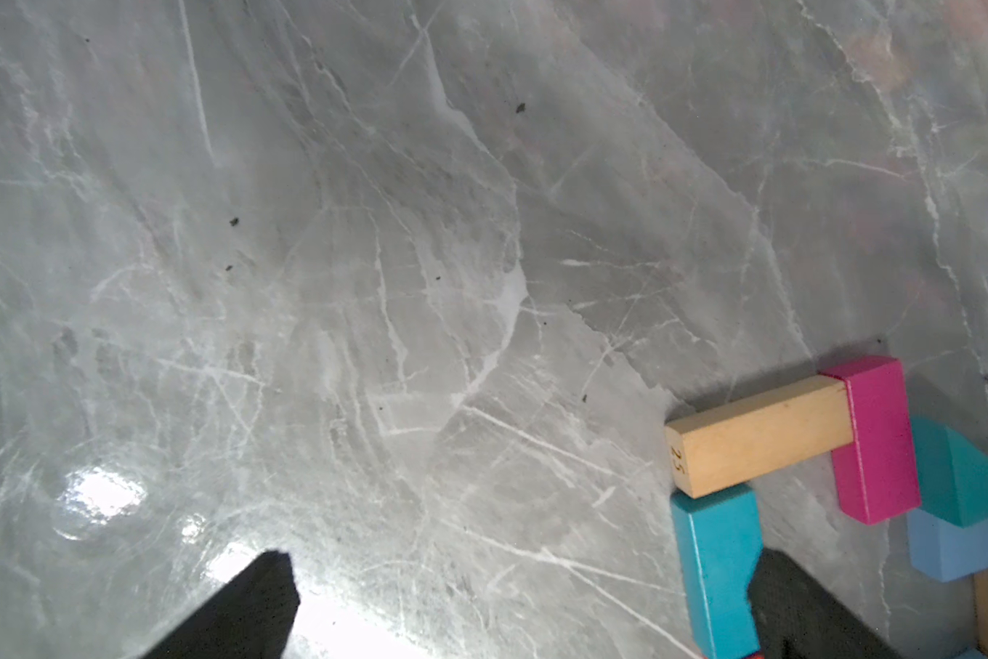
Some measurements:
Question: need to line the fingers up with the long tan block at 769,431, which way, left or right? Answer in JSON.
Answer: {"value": "right"}

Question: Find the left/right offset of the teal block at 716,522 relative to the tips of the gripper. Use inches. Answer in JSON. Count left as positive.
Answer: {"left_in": -2.7}

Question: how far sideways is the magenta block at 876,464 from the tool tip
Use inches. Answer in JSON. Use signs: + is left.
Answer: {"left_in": -5.6}

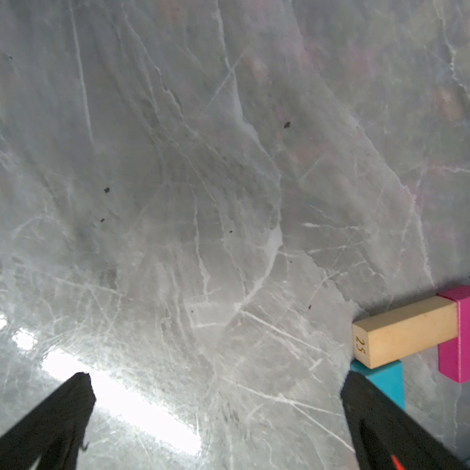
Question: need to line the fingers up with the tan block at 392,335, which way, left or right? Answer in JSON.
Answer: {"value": "right"}

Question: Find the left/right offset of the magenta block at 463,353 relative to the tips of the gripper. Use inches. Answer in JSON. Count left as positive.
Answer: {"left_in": -6.7}

